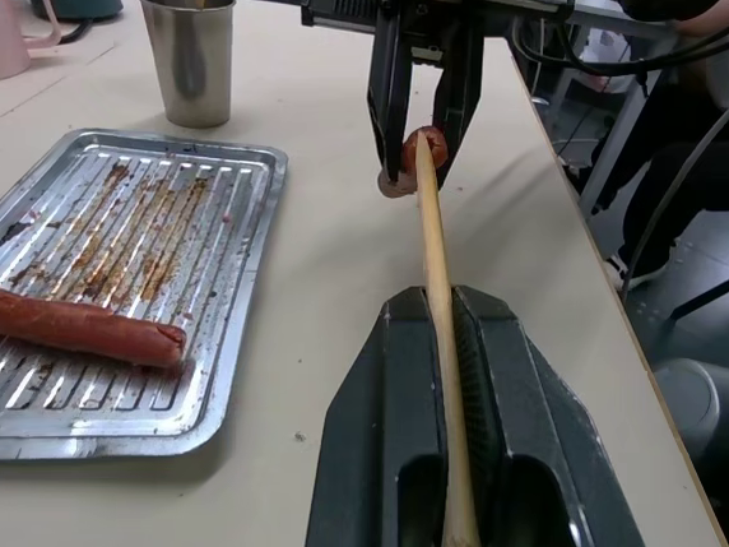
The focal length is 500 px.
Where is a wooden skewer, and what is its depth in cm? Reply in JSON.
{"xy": [200, 4], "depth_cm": 34.3}
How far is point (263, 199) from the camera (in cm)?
30.6
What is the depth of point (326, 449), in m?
0.063
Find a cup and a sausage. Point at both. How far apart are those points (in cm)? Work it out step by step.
Cup: at (191, 38), depth: about 33.4 cm
Sausage: at (78, 327), depth: about 19.7 cm
Difference across the image: about 18.0 cm
Depth difference = 33.4 - 19.7 = 13.7 cm
Total distance = sqrt(difference across the image^2 + depth difference^2) = sqrt(18.0^2 + 13.7^2) = 22.6 cm
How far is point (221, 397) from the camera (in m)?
0.191
